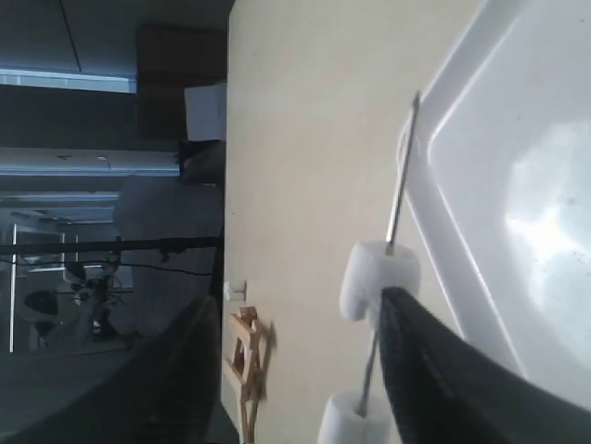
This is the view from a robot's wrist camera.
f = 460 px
i need the depth for point <132, 241>
a) 1.45 metres b) 4.57 metres c) 2.58 metres
a)
Point <192, 113> — depth?
a) 0.97 metres b) 1.56 metres
b)
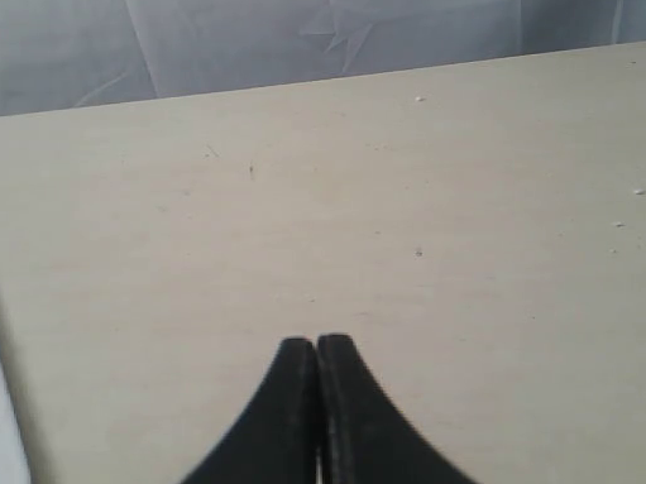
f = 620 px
i need the depth for point <41, 446>
a) 0.80 metres b) 0.52 metres c) 0.34 metres
c)
Point <570, 53> — depth?
a) 0.67 metres b) 5.54 metres c) 1.35 metres d) 2.74 metres
a)
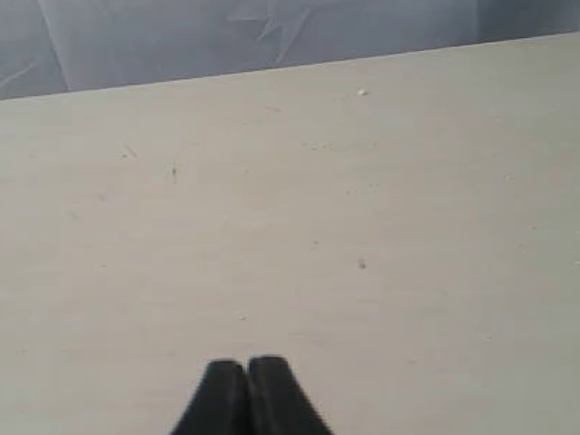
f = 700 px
i need the depth for point <63, 295>
a) 0.26 metres b) 0.43 metres
b)
Point <204, 312> — depth?
a) 0.74 metres b) 0.22 metres c) 1.35 metres d) 0.41 metres
d)
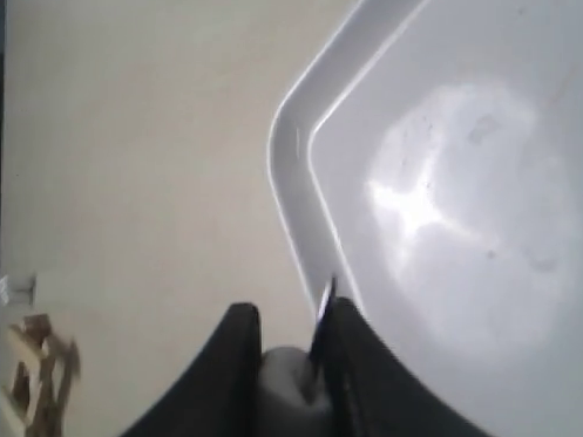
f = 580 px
i need the depth for point <503, 227>
a) 0.60 metres b) 0.32 metres c) 0.16 metres
c)
Point <384, 156> — depth?
a) 0.35 metres b) 0.20 metres
b)
